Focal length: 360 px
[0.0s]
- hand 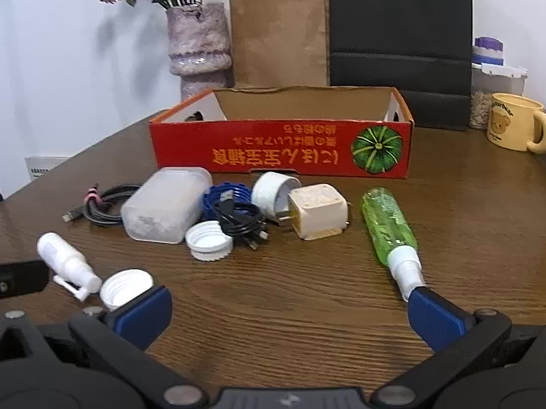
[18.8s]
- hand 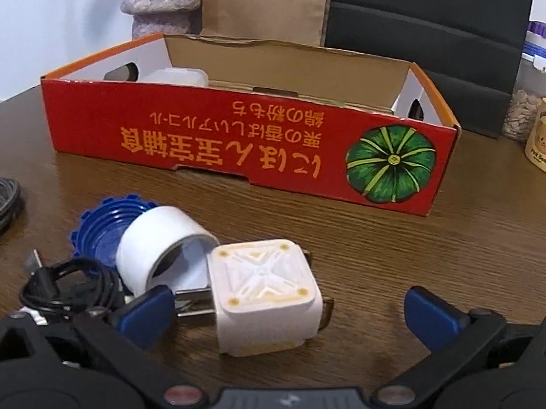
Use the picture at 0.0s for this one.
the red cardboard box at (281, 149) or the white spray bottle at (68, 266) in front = the white spray bottle
